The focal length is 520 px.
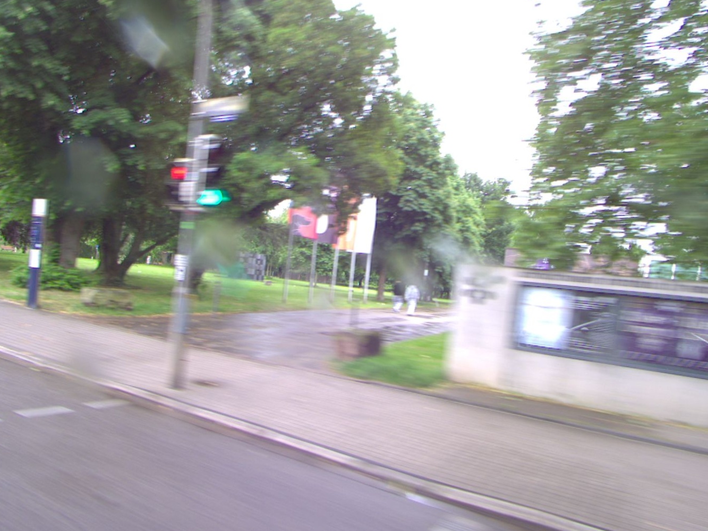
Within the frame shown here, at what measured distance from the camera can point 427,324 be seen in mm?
22729

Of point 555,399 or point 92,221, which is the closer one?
point 555,399

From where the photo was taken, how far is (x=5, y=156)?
18342 mm

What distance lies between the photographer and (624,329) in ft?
23.9

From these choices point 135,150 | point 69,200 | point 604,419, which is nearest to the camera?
point 604,419

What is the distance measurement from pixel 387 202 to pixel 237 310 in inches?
826

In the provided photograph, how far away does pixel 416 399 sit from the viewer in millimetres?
7211

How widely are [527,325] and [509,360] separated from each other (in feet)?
1.90

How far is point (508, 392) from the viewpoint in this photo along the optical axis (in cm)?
781

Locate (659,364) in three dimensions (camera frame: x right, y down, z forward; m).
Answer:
(4.09, 1.27, 7.02)

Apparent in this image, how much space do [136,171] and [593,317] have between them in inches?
550

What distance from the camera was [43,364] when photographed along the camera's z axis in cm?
733

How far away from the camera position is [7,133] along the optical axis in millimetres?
15655

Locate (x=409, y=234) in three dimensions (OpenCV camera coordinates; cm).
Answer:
(373, -196, 3518)

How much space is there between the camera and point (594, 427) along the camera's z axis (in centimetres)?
636

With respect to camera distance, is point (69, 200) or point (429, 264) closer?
point (69, 200)

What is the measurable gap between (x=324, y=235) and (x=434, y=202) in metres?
11.7

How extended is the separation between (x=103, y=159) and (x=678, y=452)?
1527cm

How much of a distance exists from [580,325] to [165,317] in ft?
33.8

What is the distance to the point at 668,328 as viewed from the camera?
703cm

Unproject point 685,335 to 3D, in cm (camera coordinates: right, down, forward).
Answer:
(437, 89, 693)

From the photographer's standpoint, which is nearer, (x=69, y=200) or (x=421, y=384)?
(x=421, y=384)

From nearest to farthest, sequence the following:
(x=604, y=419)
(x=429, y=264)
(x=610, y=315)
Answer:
1. (x=604, y=419)
2. (x=610, y=315)
3. (x=429, y=264)
